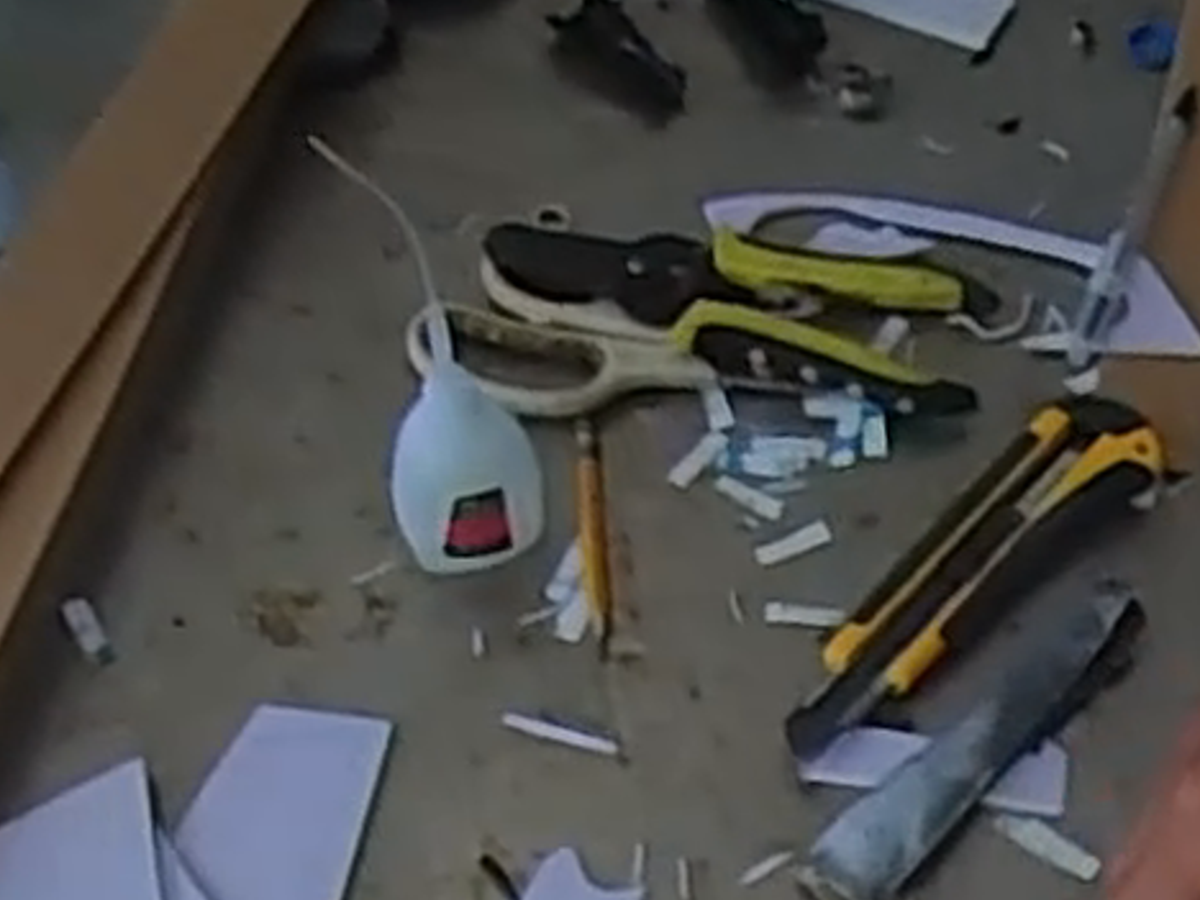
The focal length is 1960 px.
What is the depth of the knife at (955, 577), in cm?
62.4
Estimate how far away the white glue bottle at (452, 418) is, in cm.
60.3
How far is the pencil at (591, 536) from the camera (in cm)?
63.2
